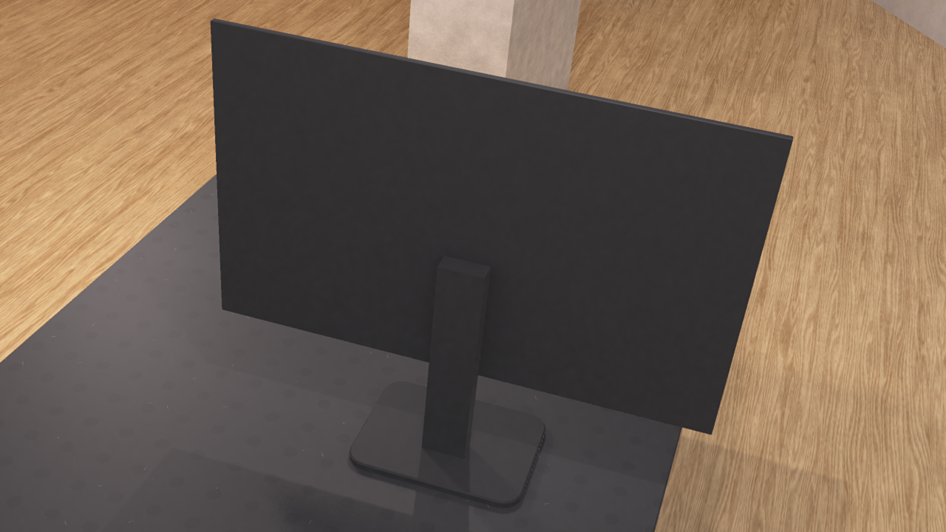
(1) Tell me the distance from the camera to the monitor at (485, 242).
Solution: Approx. 1.25 m
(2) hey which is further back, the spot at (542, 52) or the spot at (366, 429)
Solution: The spot at (542, 52)
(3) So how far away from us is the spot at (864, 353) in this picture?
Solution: Approx. 2.75 m
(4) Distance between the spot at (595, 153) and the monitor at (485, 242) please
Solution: Approx. 0.17 m
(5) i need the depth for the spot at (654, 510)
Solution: Approx. 1.36 m
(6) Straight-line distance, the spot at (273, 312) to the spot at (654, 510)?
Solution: Approx. 0.52 m
